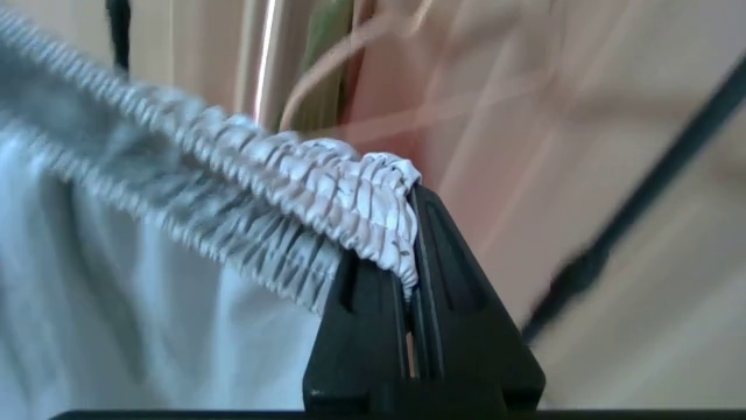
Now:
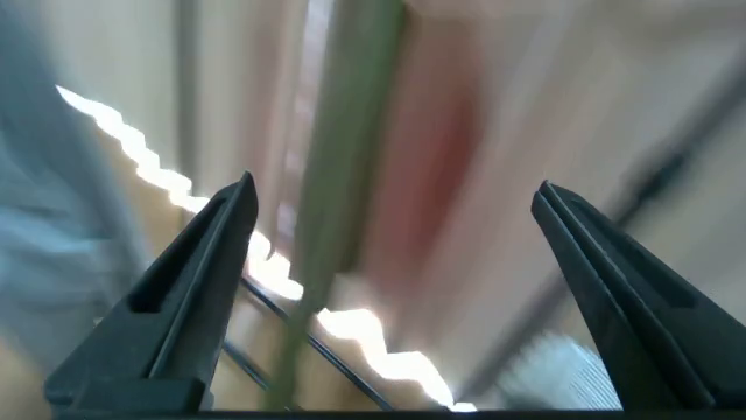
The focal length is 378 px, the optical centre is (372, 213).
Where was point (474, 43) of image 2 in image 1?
[408, 110]
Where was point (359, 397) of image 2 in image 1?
out of view
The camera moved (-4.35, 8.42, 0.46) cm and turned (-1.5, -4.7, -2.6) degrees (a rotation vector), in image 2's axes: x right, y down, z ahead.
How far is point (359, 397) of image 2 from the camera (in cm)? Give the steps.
In image 1: out of view, so can't triangulate
Depth ≈ 88.1 cm
